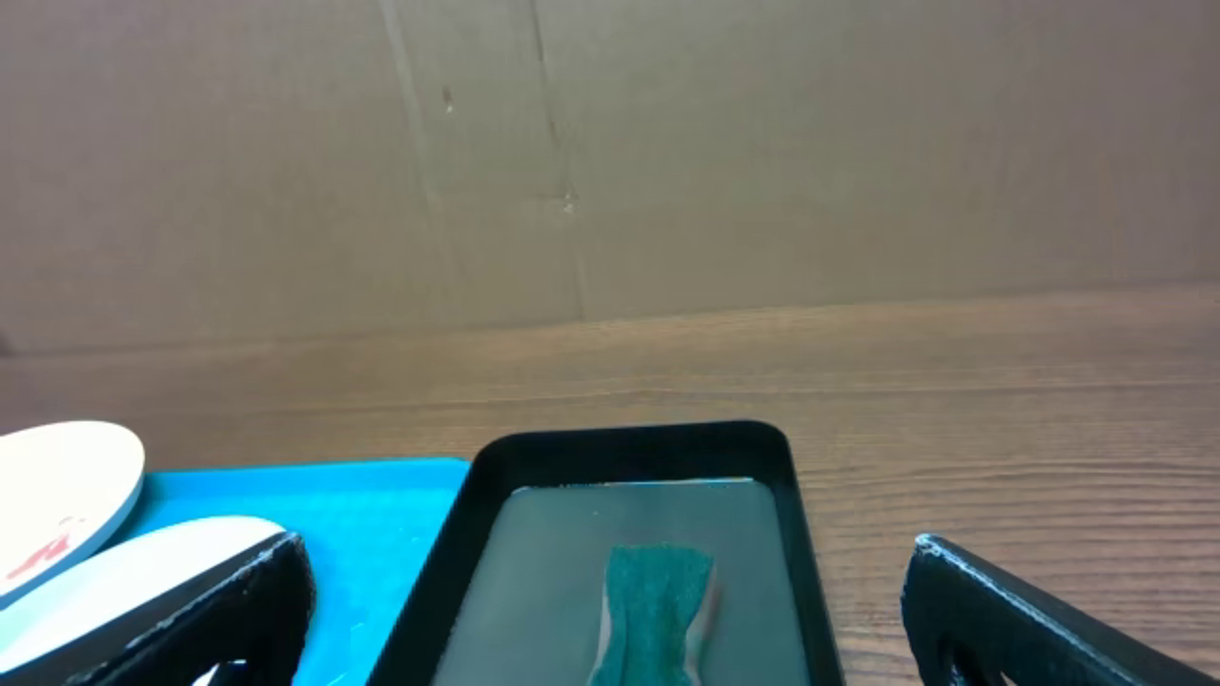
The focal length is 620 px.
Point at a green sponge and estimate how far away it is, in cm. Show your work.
Pixel: (658, 599)
Edge pixels: (603, 611), (707, 627)
Apparent size = √((707 − 603)² + (627 − 611)²) = 105 px
Physical size ≈ 4.7 cm
Depth = focal length × physical size / apparent size = 620 × 4.7 / 105 = 27.8 cm
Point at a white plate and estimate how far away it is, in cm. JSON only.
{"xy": [73, 460], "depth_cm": 47.4}
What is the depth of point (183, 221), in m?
0.69
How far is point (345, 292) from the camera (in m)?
0.70
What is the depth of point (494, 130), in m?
0.59
